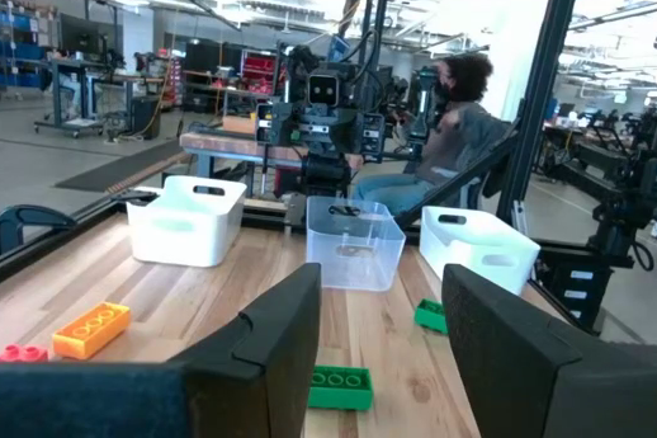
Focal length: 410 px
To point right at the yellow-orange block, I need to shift 25.4 cm left and 17.6 cm down.
